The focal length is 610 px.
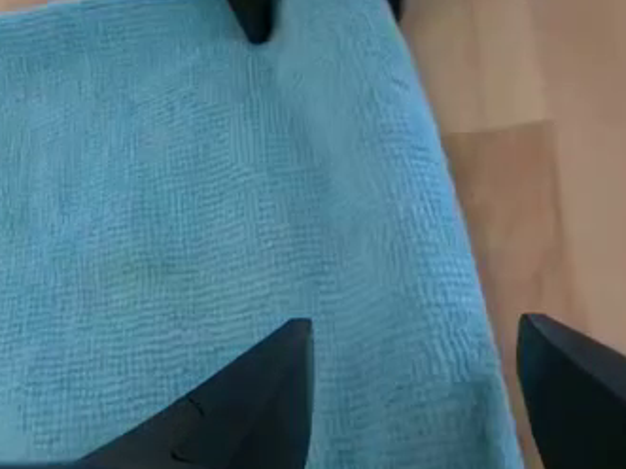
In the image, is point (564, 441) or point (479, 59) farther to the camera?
point (479, 59)

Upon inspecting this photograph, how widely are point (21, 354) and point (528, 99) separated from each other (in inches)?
5.22

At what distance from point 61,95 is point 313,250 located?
88mm

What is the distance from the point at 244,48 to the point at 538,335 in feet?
0.360

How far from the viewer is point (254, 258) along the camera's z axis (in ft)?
0.457

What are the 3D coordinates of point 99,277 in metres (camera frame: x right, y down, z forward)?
(-0.050, 0.010, 0.148)

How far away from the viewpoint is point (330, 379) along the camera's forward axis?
0.122 m

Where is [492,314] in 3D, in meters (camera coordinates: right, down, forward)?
(0.038, 0.017, 0.126)

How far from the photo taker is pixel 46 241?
0.155 metres

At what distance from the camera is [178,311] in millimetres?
139

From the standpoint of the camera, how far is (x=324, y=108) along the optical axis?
144 millimetres

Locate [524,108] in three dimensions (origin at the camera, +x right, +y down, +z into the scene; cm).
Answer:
(5.1, -3.0, 14.4)

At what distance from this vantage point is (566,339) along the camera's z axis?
0.090 metres

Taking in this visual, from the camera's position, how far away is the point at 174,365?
0.133m

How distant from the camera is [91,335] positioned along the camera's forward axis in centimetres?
14.1

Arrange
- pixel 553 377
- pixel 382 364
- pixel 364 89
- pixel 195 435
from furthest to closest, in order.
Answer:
pixel 364 89 → pixel 382 364 → pixel 553 377 → pixel 195 435

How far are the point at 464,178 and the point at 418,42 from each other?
0.043 m

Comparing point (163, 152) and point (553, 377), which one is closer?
point (553, 377)

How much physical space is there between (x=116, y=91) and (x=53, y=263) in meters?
0.049

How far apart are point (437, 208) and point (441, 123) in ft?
0.111

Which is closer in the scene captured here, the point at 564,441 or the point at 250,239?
the point at 564,441

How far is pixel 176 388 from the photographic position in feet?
0.429

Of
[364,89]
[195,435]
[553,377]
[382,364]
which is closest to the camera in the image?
[195,435]
